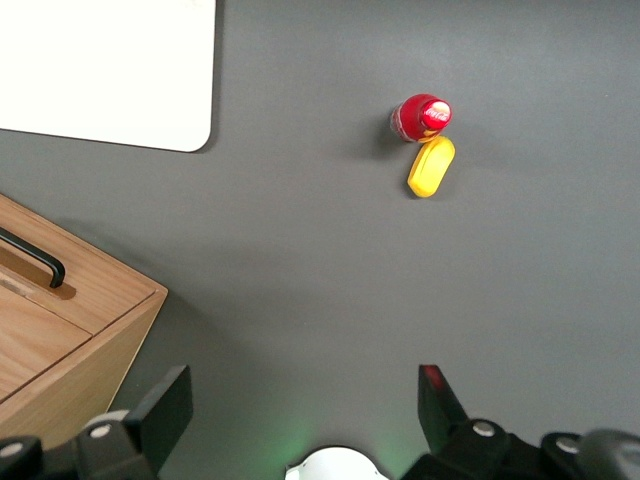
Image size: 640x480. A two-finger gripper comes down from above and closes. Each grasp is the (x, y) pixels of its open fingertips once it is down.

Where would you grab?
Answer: [[415, 83], [433, 151]]

